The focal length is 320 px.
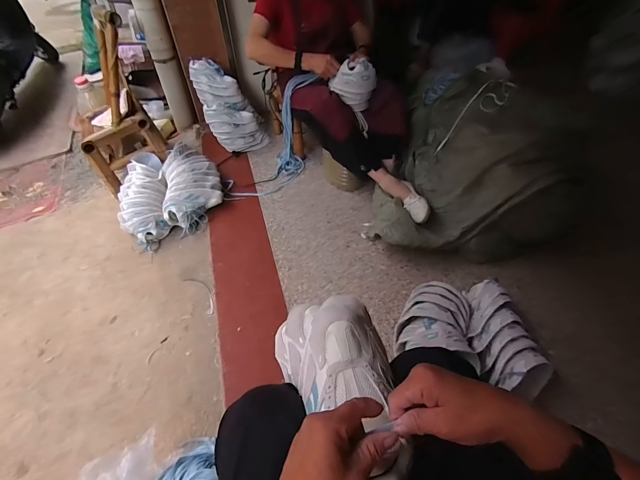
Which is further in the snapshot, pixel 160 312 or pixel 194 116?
pixel 194 116

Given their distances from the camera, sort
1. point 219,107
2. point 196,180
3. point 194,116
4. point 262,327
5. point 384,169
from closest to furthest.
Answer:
point 262,327, point 384,169, point 196,180, point 219,107, point 194,116

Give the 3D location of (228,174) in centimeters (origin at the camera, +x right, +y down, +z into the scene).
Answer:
(-42.4, -30.4, 148.7)

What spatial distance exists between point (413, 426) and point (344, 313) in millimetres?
191

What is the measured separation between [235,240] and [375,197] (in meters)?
0.545

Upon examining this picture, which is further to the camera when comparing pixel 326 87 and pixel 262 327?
pixel 326 87

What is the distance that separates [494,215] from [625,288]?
44.3cm

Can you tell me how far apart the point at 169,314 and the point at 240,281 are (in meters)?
0.246

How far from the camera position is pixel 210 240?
1.215 metres

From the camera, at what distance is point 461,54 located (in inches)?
65.51

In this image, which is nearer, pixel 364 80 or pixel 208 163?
pixel 364 80

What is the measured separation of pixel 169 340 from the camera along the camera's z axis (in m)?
0.986

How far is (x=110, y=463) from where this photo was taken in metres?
0.642

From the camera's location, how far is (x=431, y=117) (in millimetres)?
1194

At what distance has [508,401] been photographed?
0.945 feet

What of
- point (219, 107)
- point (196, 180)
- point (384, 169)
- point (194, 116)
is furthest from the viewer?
point (194, 116)

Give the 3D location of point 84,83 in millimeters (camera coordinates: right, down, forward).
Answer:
(-1080, -719, 1472)

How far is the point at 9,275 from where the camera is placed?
1.343 m

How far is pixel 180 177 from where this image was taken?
1.265 m

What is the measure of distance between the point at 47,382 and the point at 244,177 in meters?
0.983

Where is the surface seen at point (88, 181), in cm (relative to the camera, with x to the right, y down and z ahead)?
(-114.5, -28.9, 159.1)

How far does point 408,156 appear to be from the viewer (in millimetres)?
1235

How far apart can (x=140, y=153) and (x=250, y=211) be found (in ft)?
2.005
